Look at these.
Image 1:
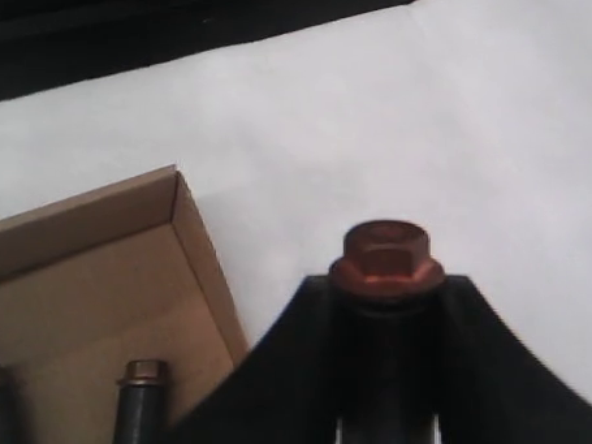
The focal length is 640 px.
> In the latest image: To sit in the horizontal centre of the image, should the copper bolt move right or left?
Left.
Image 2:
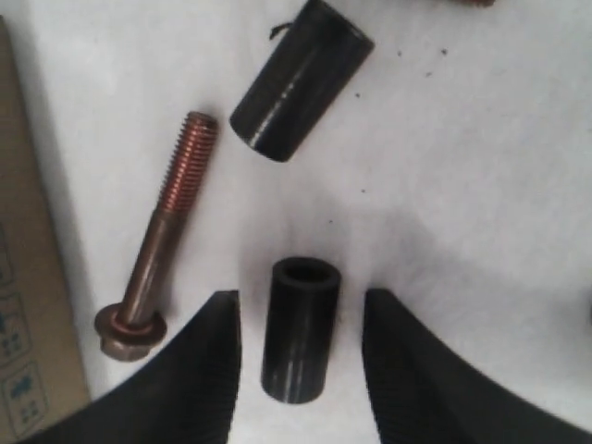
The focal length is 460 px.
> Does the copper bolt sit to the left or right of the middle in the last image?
Left.
